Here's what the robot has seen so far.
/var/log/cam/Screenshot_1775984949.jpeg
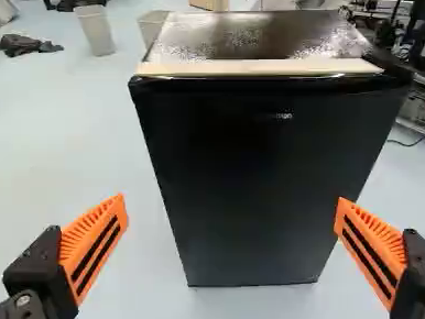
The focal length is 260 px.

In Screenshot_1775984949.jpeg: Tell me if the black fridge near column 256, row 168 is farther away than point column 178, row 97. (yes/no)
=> Yes
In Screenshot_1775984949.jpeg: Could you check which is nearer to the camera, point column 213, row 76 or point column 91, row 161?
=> Point column 213, row 76
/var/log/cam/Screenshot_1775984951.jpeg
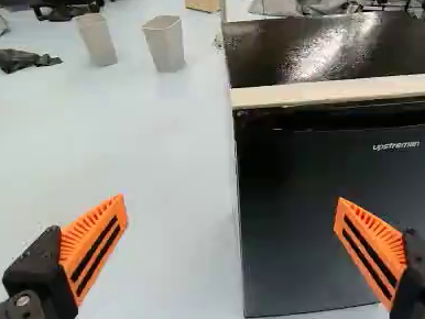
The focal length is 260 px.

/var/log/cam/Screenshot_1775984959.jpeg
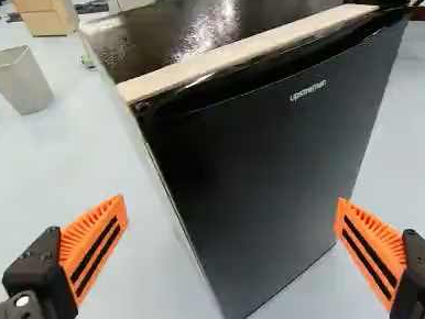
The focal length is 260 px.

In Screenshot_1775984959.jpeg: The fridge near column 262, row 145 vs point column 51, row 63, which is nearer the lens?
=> The fridge near column 262, row 145
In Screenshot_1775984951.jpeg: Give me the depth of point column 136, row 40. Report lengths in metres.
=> 3.047 metres
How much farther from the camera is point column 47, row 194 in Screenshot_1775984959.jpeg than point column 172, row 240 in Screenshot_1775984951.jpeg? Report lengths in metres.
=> 0.262 metres
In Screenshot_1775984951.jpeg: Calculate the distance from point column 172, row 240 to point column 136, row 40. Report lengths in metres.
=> 2.662 metres
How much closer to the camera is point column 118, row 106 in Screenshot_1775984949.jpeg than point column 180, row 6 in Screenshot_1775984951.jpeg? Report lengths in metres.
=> 2.141 metres
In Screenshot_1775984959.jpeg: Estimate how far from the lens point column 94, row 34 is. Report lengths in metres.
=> 0.474 metres
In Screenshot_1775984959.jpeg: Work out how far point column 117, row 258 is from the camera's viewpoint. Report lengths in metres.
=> 1.076 metres
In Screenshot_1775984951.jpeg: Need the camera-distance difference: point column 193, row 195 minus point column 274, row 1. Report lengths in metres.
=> -2.124 metres
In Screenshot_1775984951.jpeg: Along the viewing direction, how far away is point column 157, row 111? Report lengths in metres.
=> 1.896 metres
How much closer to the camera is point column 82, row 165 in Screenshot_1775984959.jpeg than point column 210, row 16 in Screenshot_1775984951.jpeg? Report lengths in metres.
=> 2.036 metres
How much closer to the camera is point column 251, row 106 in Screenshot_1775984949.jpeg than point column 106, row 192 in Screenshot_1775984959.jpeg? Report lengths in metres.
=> 0.901 metres
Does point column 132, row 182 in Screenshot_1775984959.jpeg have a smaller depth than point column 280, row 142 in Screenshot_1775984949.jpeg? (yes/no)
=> No
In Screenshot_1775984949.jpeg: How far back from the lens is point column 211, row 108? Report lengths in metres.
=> 0.449 metres
